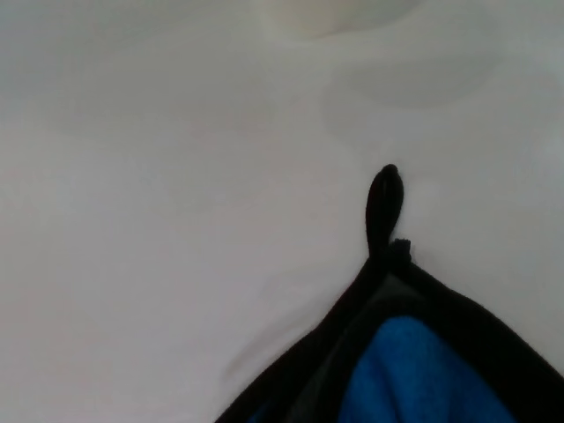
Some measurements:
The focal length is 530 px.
[INFO] true distance the surface at (58, 159) to the surface at (93, 180): 20 millimetres
[INFO] camera depth of the surface at (444, 74): 224 millimetres
[INFO] sensor-to-surface at (193, 259) distance: 210 millimetres
[INFO] lens-to-surface at (93, 180) distance: 230 millimetres
[INFO] the surface at (471, 178) camera range: 205 millimetres
[INFO] point-to-point distance the surface at (414, 24)–the surface at (471, 178): 77 millimetres
